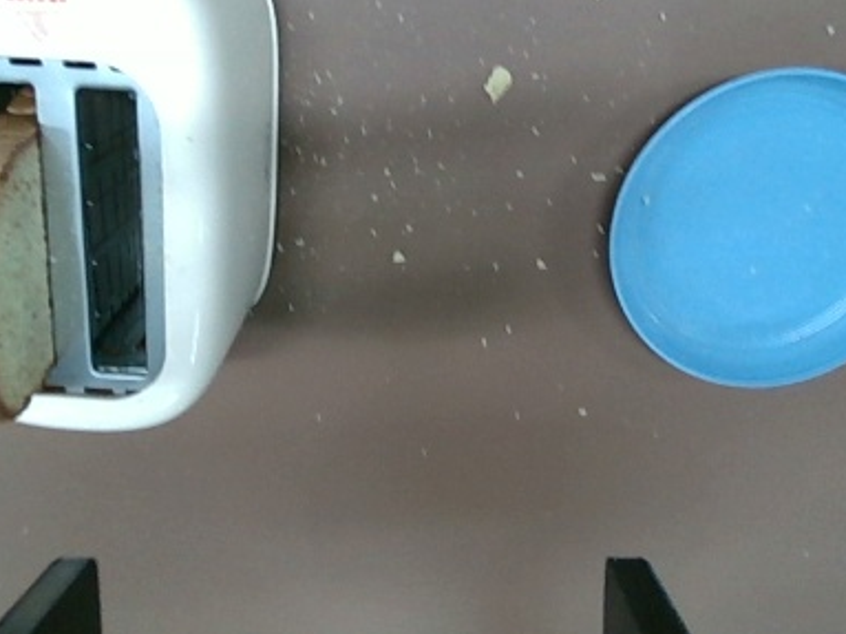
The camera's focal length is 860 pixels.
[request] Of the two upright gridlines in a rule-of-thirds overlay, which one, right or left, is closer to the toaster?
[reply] left
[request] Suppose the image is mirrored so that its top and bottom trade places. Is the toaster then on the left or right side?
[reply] left
